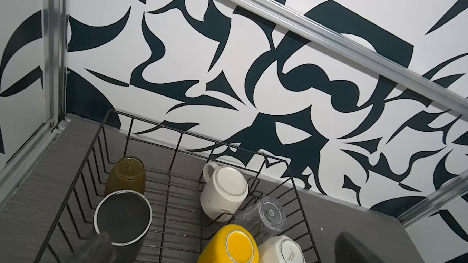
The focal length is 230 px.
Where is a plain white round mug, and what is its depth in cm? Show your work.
Location: (226, 188)
Opposite edges: (202, 190), (247, 194)
Span in the image = √((247 − 202)² + (194 − 190)²) = 45 px
Physical span ≈ 9.5 cm
Depth = focal length × physical span ÷ span in the image = 230 × 9.5 ÷ 45 = 48.6 cm
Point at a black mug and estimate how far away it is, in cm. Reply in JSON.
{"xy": [123, 213], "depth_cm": 34.5}
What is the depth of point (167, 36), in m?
0.504
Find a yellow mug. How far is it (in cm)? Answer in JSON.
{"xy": [228, 257], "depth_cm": 34.8}
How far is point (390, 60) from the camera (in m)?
0.530
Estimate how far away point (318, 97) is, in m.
0.600
